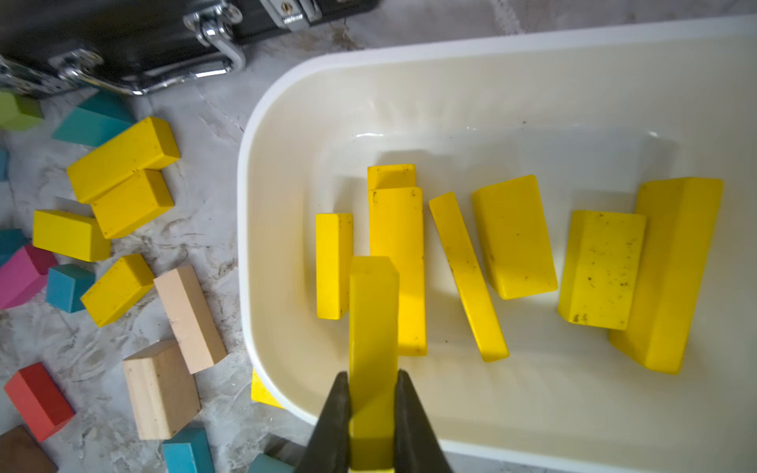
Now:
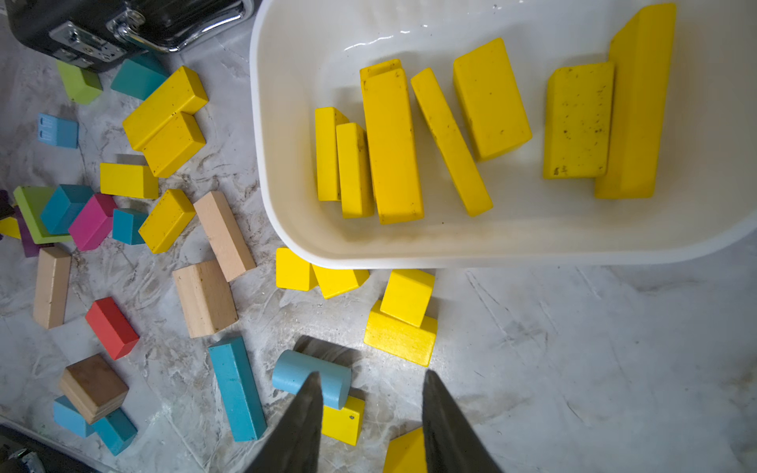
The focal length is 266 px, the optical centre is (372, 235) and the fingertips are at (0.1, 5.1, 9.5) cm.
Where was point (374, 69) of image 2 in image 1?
[385, 173]
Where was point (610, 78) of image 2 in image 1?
[641, 231]
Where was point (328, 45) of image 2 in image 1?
[331, 130]
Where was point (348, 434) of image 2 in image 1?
out of view
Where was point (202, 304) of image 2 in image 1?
[157, 404]
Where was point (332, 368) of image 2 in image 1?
out of view
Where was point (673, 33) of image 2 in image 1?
[717, 210]
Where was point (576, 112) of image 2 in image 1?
[603, 260]
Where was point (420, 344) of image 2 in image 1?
out of view
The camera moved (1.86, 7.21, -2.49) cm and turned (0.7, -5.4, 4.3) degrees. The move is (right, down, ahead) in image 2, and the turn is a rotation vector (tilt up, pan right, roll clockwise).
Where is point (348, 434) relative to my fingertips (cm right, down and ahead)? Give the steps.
Match in image 1: out of view, so can't triangulate
Depth ≈ 22.0 cm
Right of the camera ≈ -2.0 cm
Down from the camera ≈ 15.4 cm
Offset = (right, down, depth) - fingertips = (-2.0, 15.4, 22.0) - (0.1, 5.1, 9.5) = (-2.1, 10.3, 12.5) cm
Would closing now pinch that exact spot? no
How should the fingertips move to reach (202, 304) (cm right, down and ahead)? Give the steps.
Match in image 1: (157, 404)
Lens distortion: small
Without the rotation = (157, 404) rotated by (-0.7, 5.4, -4.3) degrees = (206, 411)
Parallax in y = 411 - 304 = 107 px
Pixels from centre = 411 - 235 = 176 px
Depth = (focal length * move down - pixels from centre * move ahead) / parallax = (266 * 7.21 - 176 * (-2.49)) / 107 = (1917.86 - (-438.24)) / 107 = 2356.1 / 107 = 22.0 cm
Right of the camera ≈ -14.1 cm
Down from the camera ≈ 5.4 cm
Offset = (right, down, depth) - fingertips = (-14.1, 5.4, 22.0) - (0.1, 5.1, 9.5) = (-14.2, 0.3, 12.5) cm
Would closing now pinch that exact spot? no
